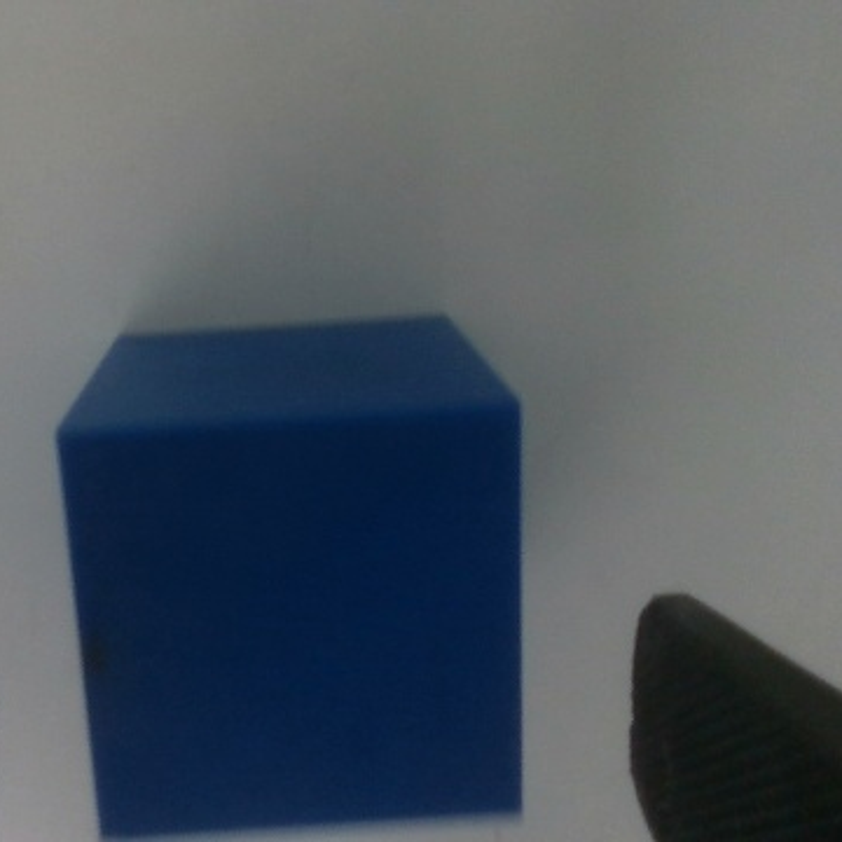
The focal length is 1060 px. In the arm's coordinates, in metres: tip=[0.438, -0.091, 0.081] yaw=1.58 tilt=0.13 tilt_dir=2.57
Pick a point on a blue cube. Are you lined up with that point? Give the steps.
Blue cube: pixel (298, 569)
Where the gripper would land: (311, 656)
Gap right in the picture ≈ -0.001 m
Gap up in the picture ≈ 0.011 m
Picture right, in the arm's axes = (cos(yaw), sin(yaw)) = (cos(1.58), sin(1.58)) = (-0.009, 1.000)
Picture up, in the arm's axes = (-sin(yaw), cos(yaw)) = (-1.000, -0.009)
Move = gap right * picture right + gap up * picture up = -0.001 * (-0.009, 1.000) + 0.011 * (-1.000, -0.009) = (-0.011, -0.001) m
Goal = tip + move = (0.438, -0.091) + (-0.011, -0.001) = (0.427, -0.092) m
Distance to move = sqrt((-0.011)^2 + (-0.001)^2) = 0.011 m
Lined up (within 0.02 m)? 0.011 < 0.02, so yes
